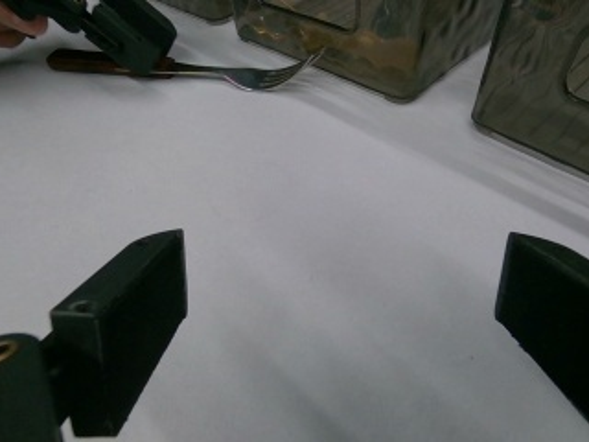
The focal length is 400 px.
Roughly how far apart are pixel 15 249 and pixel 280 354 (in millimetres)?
132

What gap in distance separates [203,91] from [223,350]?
0.17m

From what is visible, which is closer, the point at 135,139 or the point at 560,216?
the point at 560,216

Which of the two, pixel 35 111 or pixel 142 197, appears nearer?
pixel 142 197

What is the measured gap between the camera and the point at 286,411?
120 millimetres

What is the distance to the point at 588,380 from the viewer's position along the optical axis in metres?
0.07

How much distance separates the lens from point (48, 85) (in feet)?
0.90

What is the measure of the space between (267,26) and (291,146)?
0.10 metres

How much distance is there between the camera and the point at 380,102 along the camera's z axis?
217 mm

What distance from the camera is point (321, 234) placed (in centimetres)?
16.3

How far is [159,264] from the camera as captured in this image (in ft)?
0.27

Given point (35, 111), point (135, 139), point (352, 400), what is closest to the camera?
point (352, 400)

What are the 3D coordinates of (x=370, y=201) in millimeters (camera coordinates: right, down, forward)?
(33, -8, 170)

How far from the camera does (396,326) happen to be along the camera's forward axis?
0.13 meters

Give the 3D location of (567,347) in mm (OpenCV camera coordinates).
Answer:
(53, 24, 76)

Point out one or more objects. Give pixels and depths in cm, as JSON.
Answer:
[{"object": "fork", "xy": [234, 74], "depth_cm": 24.9}]

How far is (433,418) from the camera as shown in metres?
0.11

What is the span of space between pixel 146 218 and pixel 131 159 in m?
0.05
